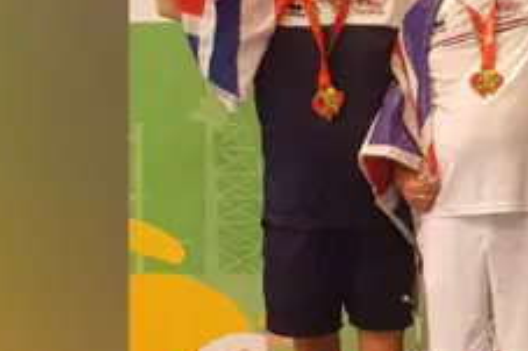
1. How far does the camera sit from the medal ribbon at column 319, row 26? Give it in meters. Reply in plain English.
The medal ribbon at column 319, row 26 lies at roughly 4.09m from the camera.
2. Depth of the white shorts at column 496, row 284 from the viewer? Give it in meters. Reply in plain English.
The estimated depth of the white shorts at column 496, row 284 from the camera is 3.92m.
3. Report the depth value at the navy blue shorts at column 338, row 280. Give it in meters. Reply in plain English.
The z-distance from the camera to the navy blue shorts at column 338, row 280 is 4.08m.
